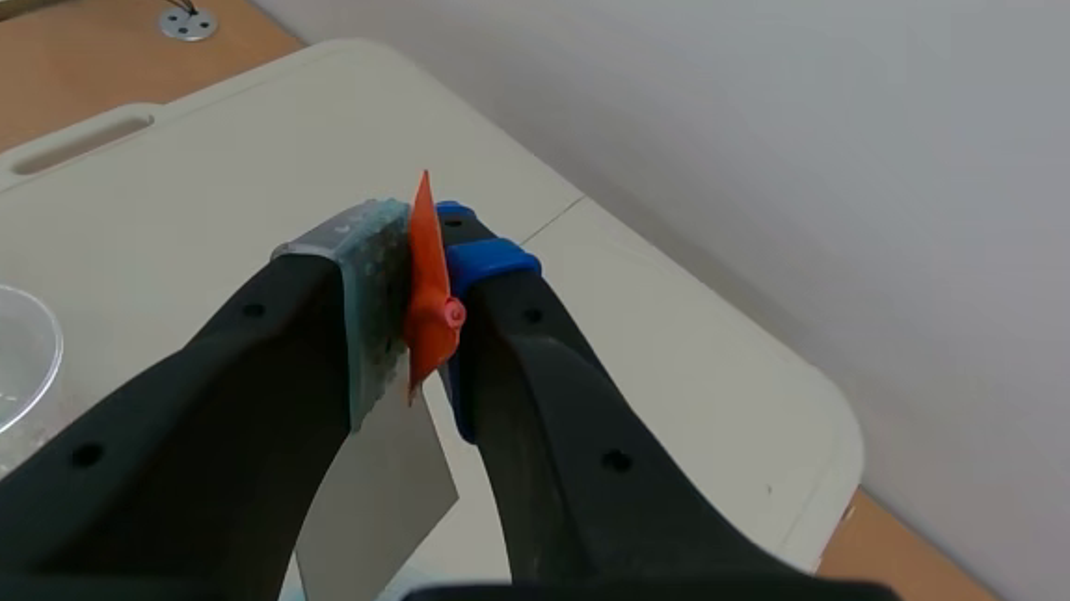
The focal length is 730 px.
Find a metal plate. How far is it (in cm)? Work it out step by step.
Position in the image: (179, 25)
Opposite edges: (159, 24), (216, 24)
Size in the image = 216 - 159 = 57 px
True size: about 7.3 cm
Depth = focal length * true size / size in the image = 730 * 7.3 / 57 = 93.5 cm
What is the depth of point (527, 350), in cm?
8.3
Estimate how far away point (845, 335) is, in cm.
65.1
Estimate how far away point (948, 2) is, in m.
0.48
